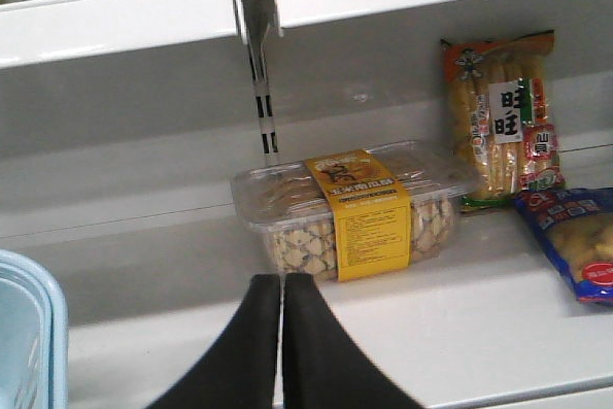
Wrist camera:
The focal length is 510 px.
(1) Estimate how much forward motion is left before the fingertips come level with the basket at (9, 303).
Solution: 0.177 m
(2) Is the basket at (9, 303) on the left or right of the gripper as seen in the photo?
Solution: Left
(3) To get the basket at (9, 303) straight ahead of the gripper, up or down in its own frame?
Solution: Down
